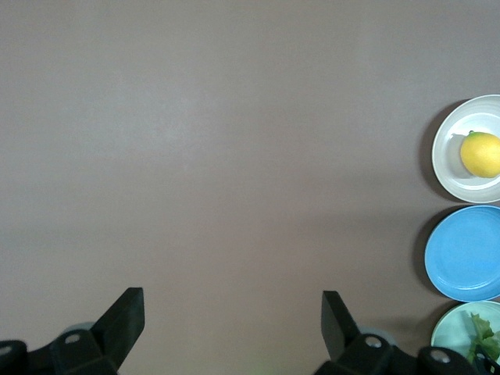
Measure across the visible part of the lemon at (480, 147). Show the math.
Actual size ~ 8.3 cm
Edges: (480, 132), (480, 176)
Apparent size = 176 - 132 = 44 px
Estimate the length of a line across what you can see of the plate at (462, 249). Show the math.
Actual size ~ 19.1 cm
Edges: (462, 208), (462, 301)
Apparent size = 301 - 208 = 93 px
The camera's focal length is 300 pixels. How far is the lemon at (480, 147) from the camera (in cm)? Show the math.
Distance = focal length * actual size / apparent size = 300 * 8.3 / 44 = 56.6 cm
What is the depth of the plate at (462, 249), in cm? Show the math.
Distance = focal length * actual size / apparent size = 300 * 19.1 / 93 = 61.6 cm
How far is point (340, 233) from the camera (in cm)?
61.0
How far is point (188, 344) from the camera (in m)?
0.653
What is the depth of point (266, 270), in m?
0.625
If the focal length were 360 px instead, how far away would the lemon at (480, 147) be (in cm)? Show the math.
Distance = focal length * actual size / apparent size = 360 * 8.3 / 44 = 67.9 cm
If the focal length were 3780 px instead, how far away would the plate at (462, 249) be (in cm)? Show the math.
Distance = focal length * actual size / apparent size = 3780 * 19.1 / 93 = 776.3 cm
